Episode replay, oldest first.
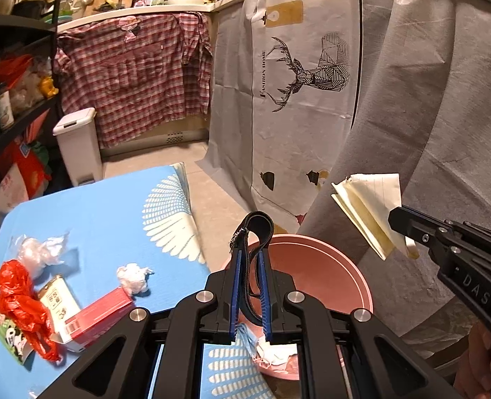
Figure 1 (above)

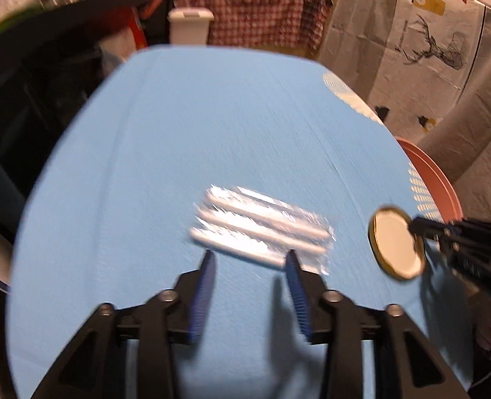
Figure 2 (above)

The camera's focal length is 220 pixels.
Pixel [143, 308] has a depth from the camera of 2.6 in.
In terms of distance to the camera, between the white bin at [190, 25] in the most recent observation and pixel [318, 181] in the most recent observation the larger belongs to the white bin at [190, 25] in the most recent observation.
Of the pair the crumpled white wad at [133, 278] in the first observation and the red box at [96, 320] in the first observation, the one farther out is the crumpled white wad.
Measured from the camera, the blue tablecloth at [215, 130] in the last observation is 8.3 in away.
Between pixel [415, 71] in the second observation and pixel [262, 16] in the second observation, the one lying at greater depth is pixel [262, 16] in the second observation.
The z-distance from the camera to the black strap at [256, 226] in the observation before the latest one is 5.4 in.
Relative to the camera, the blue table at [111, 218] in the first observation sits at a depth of 12.7 in.
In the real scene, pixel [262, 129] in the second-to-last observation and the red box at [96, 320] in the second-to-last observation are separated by 21.9 in, point to point.
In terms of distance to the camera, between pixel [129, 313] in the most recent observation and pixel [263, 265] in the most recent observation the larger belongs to pixel [263, 265] in the most recent observation.
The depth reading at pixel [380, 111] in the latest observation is 23.2 in.
